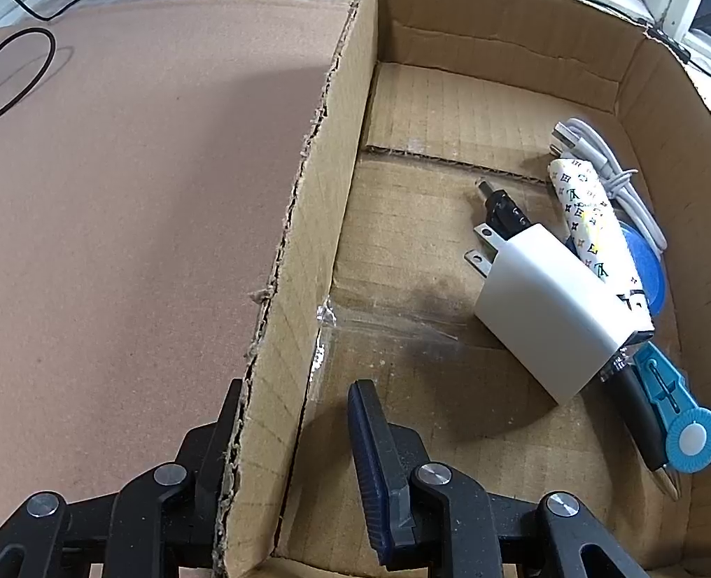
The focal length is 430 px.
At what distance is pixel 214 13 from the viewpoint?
258 millimetres

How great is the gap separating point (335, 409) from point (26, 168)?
209 millimetres

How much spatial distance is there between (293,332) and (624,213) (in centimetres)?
15.9

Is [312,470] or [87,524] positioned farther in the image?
[312,470]

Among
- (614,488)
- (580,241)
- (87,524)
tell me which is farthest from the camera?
(580,241)

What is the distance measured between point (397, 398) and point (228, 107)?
0.543ft

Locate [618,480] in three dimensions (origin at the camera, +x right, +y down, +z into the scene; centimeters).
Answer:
(9.5, 6.7, 12.0)

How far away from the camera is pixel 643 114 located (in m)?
0.19

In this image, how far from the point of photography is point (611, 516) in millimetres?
115

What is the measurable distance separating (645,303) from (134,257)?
194 millimetres

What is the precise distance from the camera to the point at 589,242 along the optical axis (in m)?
0.14

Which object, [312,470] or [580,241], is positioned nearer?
[312,470]

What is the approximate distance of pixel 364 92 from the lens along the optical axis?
18.4 cm

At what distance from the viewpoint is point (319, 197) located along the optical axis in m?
0.12

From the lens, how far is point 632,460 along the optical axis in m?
0.12

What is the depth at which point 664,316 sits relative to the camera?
0.15 m

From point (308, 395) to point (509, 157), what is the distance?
141mm

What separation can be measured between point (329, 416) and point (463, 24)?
207 mm

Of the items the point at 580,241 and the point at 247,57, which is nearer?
the point at 580,241

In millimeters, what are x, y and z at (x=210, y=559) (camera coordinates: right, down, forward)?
(-24, 48, 62)

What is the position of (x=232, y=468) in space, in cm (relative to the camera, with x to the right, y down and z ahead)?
(-2.1, 3.1, 6.8)

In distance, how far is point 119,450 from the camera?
0.12 m

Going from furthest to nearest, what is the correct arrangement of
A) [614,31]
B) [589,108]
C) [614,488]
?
[589,108] → [614,31] → [614,488]
